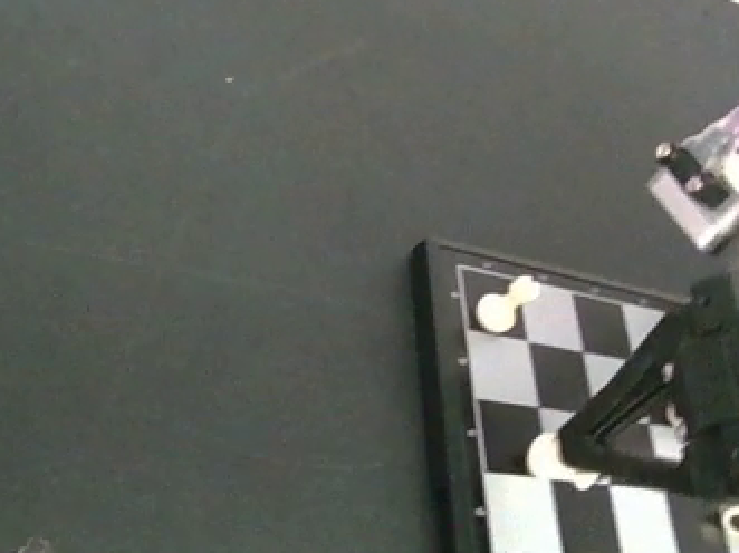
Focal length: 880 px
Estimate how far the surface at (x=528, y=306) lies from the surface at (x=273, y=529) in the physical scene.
about 15.7 centimetres

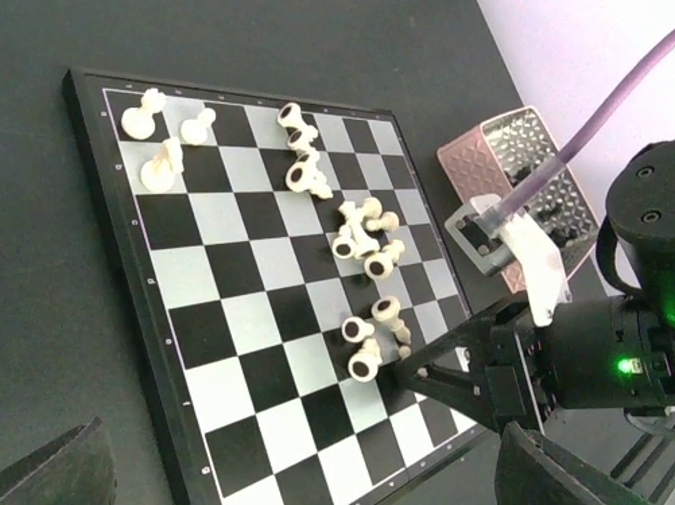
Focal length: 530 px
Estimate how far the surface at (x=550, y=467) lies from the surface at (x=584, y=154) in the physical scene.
about 76.3 centimetres

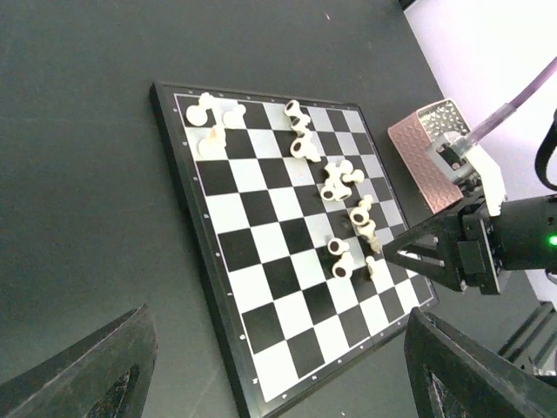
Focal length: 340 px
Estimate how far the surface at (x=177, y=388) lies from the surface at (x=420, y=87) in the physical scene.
about 65.2 centimetres

